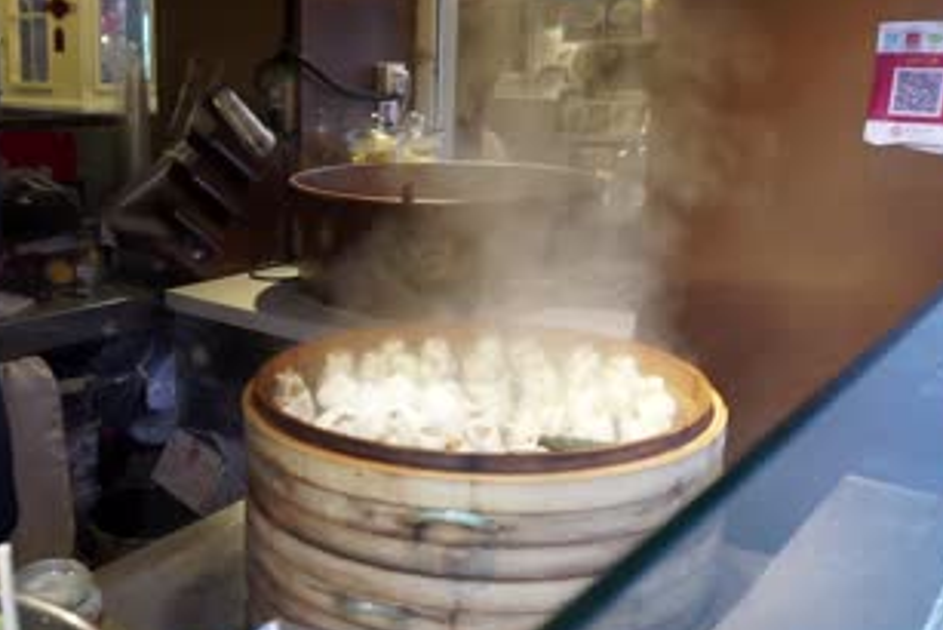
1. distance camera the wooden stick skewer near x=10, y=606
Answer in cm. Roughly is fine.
about 77 cm
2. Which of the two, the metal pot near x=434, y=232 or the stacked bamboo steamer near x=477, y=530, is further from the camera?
the metal pot
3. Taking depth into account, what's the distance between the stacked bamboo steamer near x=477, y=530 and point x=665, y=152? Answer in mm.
about 1069 mm
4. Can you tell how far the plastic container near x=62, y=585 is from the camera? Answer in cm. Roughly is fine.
about 112 cm
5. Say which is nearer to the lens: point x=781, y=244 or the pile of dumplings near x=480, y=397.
the pile of dumplings near x=480, y=397
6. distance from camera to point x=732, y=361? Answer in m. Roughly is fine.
about 1.91 m
